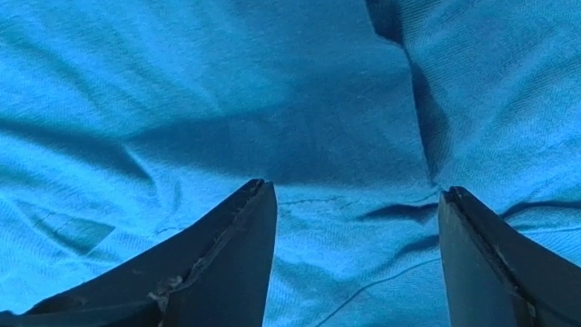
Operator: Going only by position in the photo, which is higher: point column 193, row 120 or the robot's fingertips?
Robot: point column 193, row 120
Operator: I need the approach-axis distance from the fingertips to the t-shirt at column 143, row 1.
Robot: around 0.032 metres
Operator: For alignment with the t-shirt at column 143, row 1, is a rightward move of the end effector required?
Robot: no
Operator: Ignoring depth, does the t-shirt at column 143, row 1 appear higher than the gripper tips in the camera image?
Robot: yes
